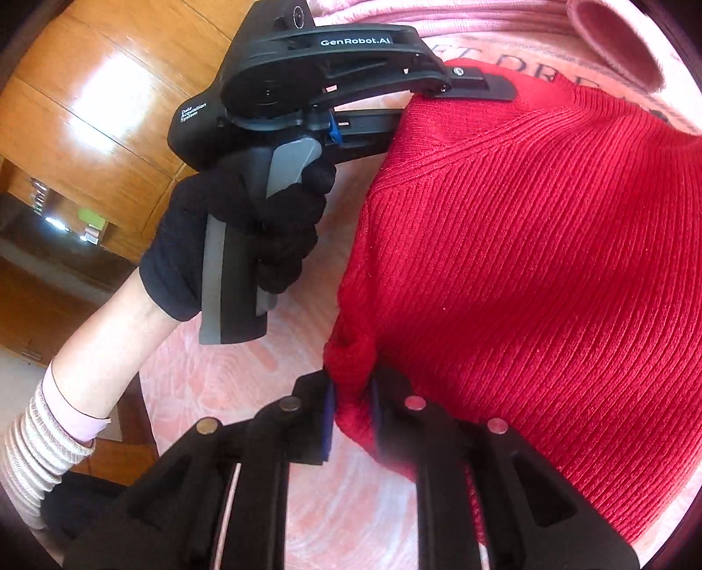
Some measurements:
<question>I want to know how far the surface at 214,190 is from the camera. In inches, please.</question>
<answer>4.5 inches</answer>
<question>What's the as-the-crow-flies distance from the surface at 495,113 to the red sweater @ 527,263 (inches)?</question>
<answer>3.4 inches</answer>
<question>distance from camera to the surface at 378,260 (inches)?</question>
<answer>5.0 inches</answer>
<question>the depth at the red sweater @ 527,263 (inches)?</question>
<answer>3.8 inches</answer>
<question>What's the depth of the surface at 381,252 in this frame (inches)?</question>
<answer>5.0 inches</answer>
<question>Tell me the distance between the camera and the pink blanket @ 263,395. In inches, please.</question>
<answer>6.9 inches</answer>
